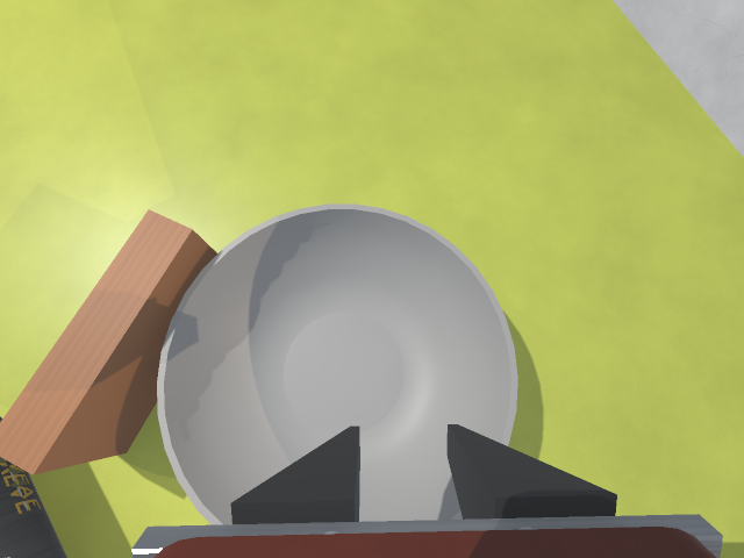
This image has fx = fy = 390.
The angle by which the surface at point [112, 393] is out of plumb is 0 degrees.
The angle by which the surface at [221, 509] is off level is 68 degrees.
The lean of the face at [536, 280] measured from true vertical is 90 degrees.
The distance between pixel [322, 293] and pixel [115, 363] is 0.10 m.
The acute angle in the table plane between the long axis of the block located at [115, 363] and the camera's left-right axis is 65 degrees.
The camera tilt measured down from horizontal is 73 degrees.
